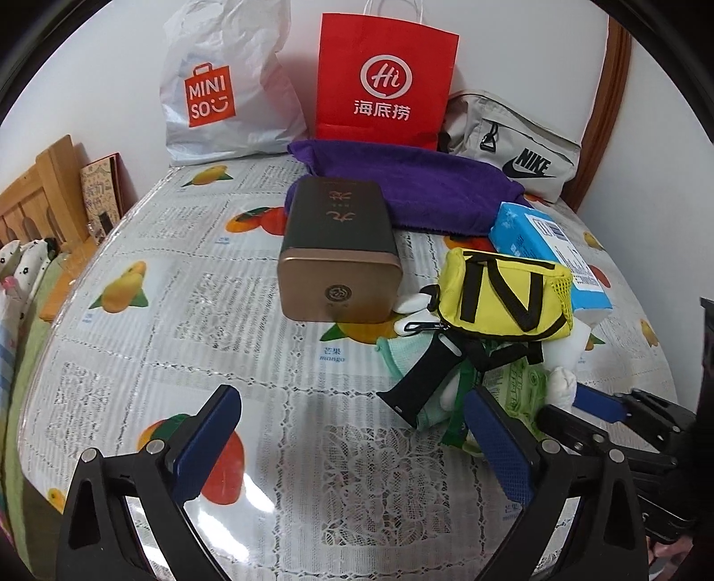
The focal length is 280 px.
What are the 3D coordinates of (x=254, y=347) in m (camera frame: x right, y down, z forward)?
(-0.070, 0.027, 0.186)

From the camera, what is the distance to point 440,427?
0.17 m

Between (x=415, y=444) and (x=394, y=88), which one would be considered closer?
(x=415, y=444)

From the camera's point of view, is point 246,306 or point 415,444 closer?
point 415,444

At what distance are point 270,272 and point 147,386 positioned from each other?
14.3 centimetres

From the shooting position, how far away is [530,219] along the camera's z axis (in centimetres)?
25.1

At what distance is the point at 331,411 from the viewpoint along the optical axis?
0.539 feet

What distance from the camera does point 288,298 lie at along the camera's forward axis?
0.615ft

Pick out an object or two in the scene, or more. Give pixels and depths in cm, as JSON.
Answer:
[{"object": "white Miniso bag", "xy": [223, 90], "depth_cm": 26.9}, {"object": "red paper bag", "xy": [384, 81], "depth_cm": 33.6}, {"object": "yellow pouch", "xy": [504, 295], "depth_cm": 16.9}, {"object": "grey Nike bag", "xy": [513, 143], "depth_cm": 39.0}, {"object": "purple towel", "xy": [402, 188], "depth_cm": 35.7}, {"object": "brown tin", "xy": [339, 255], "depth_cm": 16.6}]

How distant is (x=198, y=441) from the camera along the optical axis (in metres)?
0.07

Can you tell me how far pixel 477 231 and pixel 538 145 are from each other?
1.142ft

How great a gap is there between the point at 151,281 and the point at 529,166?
25.31 inches

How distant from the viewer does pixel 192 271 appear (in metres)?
0.23

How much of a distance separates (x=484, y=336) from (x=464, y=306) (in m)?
0.03

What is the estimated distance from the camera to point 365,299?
0.19 metres

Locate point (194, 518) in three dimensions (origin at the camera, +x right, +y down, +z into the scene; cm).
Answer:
(-9.3, 12.3, 10.6)

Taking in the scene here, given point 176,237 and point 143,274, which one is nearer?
point 143,274

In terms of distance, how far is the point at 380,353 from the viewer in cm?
19.6
